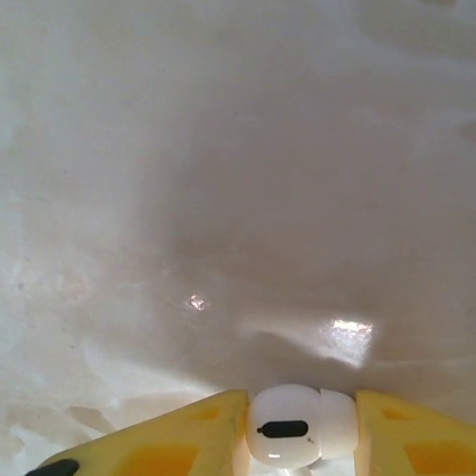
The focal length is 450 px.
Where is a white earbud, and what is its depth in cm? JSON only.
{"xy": [297, 425], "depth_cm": 8.1}
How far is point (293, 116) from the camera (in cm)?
6.9
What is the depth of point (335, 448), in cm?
8.3
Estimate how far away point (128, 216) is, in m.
0.08
